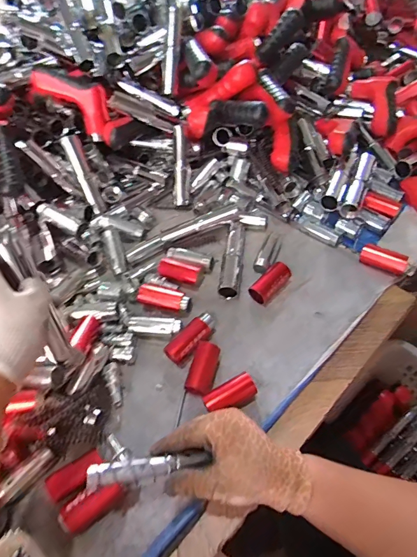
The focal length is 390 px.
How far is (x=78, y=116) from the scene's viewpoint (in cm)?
65.8

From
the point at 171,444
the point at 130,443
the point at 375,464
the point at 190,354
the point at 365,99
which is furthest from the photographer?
the point at 375,464

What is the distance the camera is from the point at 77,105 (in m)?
0.633

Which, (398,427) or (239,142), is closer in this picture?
(239,142)

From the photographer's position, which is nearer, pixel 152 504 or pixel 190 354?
pixel 152 504

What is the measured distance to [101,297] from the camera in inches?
22.21

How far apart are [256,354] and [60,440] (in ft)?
0.817

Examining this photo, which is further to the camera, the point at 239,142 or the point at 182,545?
the point at 239,142

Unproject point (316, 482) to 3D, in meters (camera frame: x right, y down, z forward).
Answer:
(0.100, 0.191, 0.365)

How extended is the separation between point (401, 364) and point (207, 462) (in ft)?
1.996

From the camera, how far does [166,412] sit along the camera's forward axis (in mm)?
472

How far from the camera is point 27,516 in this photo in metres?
0.406

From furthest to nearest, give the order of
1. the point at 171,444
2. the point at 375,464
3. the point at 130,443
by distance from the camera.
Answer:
the point at 375,464 → the point at 130,443 → the point at 171,444

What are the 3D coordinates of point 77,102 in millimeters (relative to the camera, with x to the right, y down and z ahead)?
(-208, -278, 632)

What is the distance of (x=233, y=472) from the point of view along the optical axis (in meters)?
0.356

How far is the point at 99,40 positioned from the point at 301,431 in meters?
0.654

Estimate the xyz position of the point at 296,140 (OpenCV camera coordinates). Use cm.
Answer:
(14.3, -22.5, 64.4)

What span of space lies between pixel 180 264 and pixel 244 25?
0.442 meters

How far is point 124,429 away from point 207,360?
12.7cm

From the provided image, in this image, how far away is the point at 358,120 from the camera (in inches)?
27.24

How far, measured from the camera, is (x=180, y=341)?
499 mm

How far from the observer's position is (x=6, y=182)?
0.572m

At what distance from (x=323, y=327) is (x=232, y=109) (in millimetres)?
354
